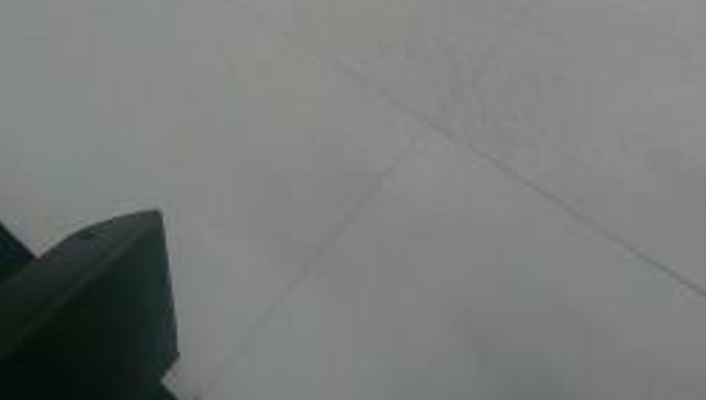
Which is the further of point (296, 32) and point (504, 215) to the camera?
point (296, 32)

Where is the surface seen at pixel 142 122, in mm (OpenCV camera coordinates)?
(-71, -26, 216)

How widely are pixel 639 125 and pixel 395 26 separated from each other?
0.088 metres

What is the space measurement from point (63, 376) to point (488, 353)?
0.115 m

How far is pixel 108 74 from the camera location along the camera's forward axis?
22.8cm

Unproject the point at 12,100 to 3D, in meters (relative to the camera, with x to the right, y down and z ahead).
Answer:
(-0.121, -0.036, 0.232)

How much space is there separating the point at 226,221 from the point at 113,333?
0.374 feet

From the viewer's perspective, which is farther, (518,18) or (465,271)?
(518,18)

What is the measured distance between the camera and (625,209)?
0.551 feet

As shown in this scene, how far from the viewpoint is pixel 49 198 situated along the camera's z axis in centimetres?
21.1

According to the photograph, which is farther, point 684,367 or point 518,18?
point 518,18

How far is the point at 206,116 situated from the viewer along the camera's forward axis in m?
0.211

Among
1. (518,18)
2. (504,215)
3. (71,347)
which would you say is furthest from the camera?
(518,18)

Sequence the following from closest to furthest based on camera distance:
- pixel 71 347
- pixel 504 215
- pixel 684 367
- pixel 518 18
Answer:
pixel 71 347
pixel 684 367
pixel 504 215
pixel 518 18

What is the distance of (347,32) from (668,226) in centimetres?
12.2

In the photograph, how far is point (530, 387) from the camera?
0.510ft

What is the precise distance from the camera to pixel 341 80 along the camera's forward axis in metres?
0.206

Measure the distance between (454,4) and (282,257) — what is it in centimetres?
10.4

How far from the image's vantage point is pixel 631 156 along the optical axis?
0.570ft

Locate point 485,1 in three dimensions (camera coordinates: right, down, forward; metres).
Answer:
(0.046, -0.069, 0.207)

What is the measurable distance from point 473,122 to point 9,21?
0.609ft

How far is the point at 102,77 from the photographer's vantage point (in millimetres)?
228

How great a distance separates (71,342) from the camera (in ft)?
0.236
